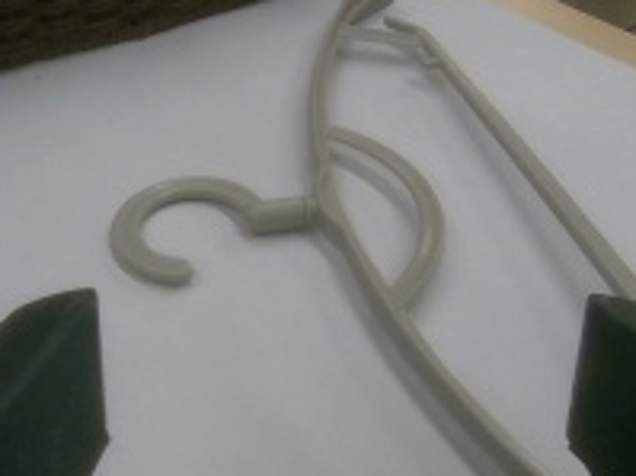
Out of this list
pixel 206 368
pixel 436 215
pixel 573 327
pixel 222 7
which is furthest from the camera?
pixel 222 7

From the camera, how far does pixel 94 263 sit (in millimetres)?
268

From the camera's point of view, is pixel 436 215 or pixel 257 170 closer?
pixel 436 215

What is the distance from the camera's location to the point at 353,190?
322 millimetres

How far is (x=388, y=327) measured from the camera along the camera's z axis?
0.829ft

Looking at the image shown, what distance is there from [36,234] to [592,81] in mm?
326

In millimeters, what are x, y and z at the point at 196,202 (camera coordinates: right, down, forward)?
(-53, -15, 303)

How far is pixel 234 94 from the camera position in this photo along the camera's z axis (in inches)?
14.76

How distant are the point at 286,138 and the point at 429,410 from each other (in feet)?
0.541

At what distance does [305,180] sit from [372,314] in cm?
8.5

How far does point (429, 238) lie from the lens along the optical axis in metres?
0.285

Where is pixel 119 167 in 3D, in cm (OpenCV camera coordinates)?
(-9.1, -3.2, 31.5)

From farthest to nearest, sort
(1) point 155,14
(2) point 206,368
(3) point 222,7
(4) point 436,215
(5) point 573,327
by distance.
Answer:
1. (3) point 222,7
2. (1) point 155,14
3. (4) point 436,215
4. (5) point 573,327
5. (2) point 206,368

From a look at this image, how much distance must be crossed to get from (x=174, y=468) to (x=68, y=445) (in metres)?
0.135

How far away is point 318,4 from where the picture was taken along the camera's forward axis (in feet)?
1.544

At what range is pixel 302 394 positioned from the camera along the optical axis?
0.233 metres

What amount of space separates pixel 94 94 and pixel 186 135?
2.42 inches

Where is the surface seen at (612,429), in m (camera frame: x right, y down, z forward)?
(0.039, 0.025, 0.092)

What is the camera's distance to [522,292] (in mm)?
283

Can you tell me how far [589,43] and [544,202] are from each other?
8.96 inches

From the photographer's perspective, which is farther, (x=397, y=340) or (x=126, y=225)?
(x=126, y=225)

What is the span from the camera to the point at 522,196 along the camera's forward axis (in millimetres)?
333

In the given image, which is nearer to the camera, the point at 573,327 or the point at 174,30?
the point at 573,327
